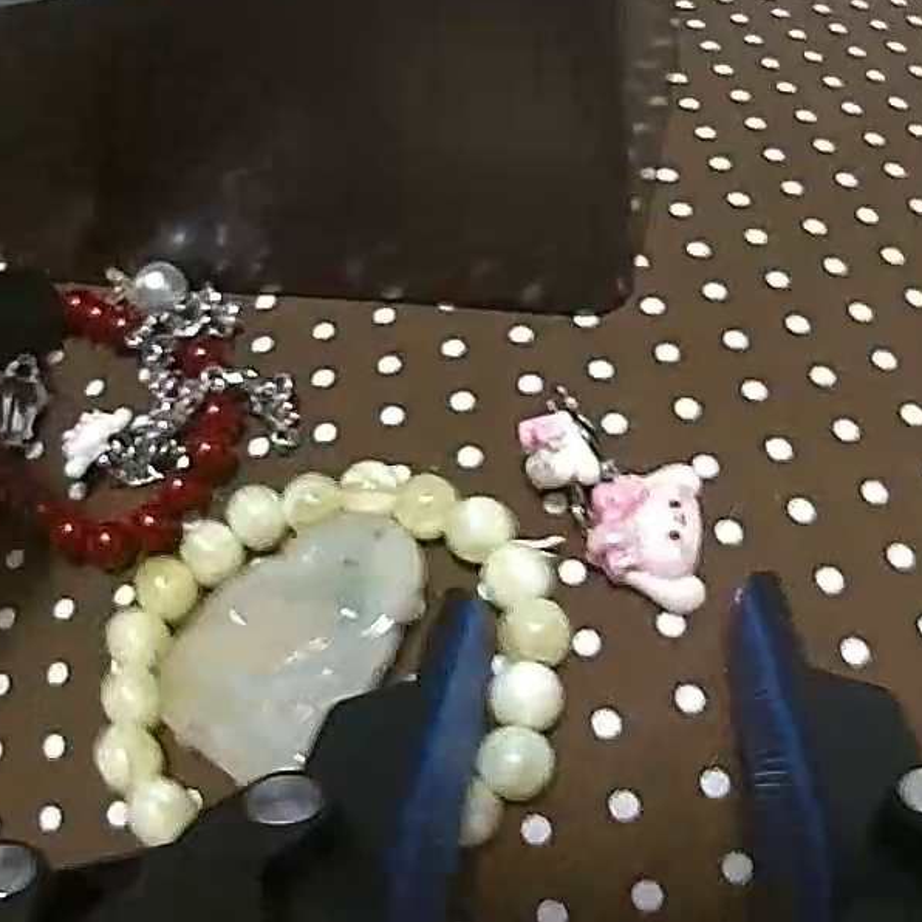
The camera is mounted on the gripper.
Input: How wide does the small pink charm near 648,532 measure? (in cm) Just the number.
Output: 1.6
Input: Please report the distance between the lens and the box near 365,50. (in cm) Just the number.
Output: 13.4
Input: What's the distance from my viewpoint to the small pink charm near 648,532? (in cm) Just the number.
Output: 13.5
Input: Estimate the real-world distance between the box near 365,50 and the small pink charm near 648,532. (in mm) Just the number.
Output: 82
